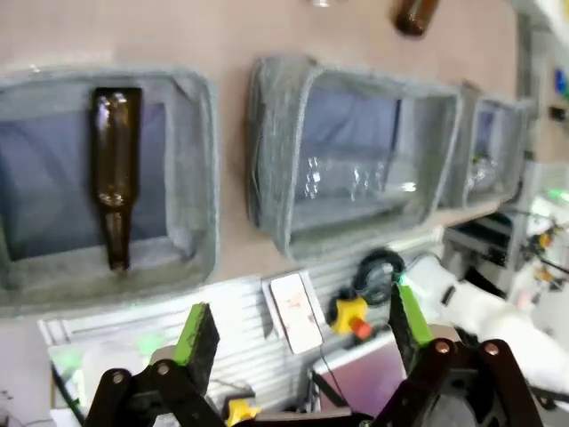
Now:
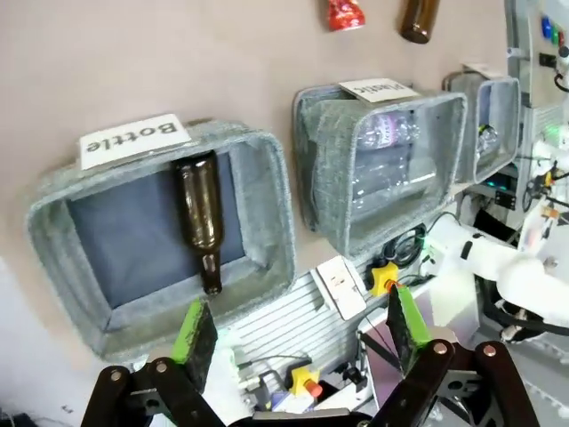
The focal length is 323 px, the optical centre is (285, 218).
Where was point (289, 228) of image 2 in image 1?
[214, 200]
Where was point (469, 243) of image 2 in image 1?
[452, 288]
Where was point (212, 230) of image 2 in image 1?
[123, 185]
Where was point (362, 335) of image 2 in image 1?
[315, 376]
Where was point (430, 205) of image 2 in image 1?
[408, 223]
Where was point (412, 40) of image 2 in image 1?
[407, 31]
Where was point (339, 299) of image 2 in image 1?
[290, 326]
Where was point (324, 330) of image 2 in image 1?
[273, 363]
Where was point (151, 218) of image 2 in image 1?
[64, 162]
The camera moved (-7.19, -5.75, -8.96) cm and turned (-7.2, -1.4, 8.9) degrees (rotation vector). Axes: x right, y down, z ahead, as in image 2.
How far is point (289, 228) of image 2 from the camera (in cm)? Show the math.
Match in image 1: (214, 200)
Lens distortion: small
Corrected for the turn = (214, 200) rotated by (7.2, 1.4, -8.9) degrees = (216, 170)
Parallax in x = 216 − 289 = -73 px
Pixels from centre = 216 − 285 = -69 px
Depth = (focal length × move right − pixels from centre × move ahead) ÷ parallax = (323 × (-7.19) − (-69) × (-8.96)) ÷ (-73) = (-2322.37 − 618.24) ÷ (-73) = -2940.61 ÷ (-73) = 40.3 cm
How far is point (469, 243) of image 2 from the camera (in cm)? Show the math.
Match in image 1: (452, 288)
Lens distortion: too large to triangulate
Estimated depth ≈ 85.3 cm
